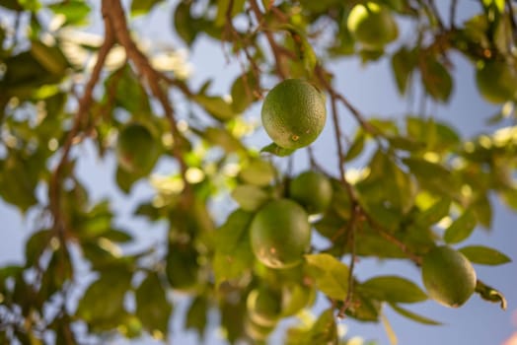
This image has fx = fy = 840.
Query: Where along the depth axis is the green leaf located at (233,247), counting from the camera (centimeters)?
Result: 81.8
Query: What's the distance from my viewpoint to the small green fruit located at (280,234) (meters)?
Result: 0.750
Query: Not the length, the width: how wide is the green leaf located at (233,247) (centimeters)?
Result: 3.6
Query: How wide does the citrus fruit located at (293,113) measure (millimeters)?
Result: 52
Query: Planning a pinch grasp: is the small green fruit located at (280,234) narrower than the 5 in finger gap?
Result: Yep
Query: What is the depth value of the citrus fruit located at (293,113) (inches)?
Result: 24.5
